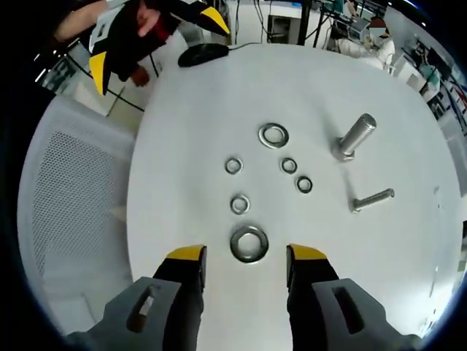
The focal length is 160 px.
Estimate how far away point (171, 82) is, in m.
0.23
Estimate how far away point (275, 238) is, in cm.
13.3
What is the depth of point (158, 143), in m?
0.18
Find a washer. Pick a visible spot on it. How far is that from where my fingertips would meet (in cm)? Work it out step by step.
Where the fingertips would meet: at (243, 249), depth: about 12.5 cm
Washer: at (244, 230), depth: about 13.7 cm
Forward = object depth - fingertip depth = 13.7 - 12.5 = 1.2 cm
Right of the fingertips: about 0.1 cm
Down from the fingertips: about -1.4 cm
Straight-line distance = sqrt(forward^2 + right^2 + down^2) = sqrt(1.2^2 + 0.1^2 + (-1.4)^2) = 1.8 cm
